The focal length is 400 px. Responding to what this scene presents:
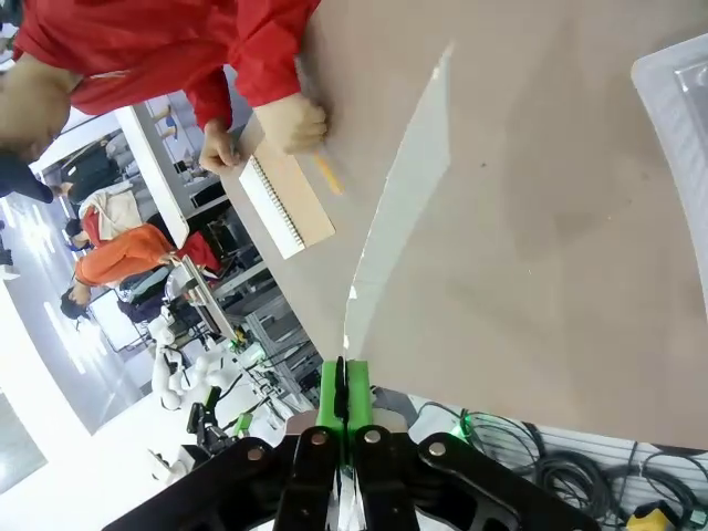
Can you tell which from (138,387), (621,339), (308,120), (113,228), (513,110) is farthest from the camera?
(138,387)

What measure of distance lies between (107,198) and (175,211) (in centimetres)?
238.8

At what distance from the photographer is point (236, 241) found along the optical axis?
4.204 meters

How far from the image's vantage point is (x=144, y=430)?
3871 millimetres

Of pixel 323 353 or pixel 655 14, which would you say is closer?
pixel 655 14

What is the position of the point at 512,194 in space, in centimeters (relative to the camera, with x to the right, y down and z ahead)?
(14.5, -7.4, 34.3)

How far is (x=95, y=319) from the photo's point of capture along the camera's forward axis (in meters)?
5.147

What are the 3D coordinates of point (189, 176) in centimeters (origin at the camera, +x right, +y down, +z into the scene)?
(-171.9, -102.4, 385.7)

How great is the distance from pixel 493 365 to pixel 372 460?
45.3cm

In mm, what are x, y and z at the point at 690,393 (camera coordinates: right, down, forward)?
(314, 111, 266)

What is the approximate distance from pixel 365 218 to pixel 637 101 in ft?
1.284

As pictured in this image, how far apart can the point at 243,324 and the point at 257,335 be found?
0.137 metres

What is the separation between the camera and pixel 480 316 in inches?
18.48

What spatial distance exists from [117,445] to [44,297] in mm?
2116

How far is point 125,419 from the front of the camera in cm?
393.7

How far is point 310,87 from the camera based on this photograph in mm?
490

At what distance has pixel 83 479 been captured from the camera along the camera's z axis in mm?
3217

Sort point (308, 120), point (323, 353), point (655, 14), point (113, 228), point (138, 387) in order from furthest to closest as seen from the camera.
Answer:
point (138, 387) > point (113, 228) > point (323, 353) > point (308, 120) > point (655, 14)

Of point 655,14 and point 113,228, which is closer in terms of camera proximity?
point 655,14

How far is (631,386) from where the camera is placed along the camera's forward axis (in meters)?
0.327

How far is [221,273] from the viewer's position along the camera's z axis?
375.3cm

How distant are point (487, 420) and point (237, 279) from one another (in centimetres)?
187.5

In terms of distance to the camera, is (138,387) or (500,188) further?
(138,387)
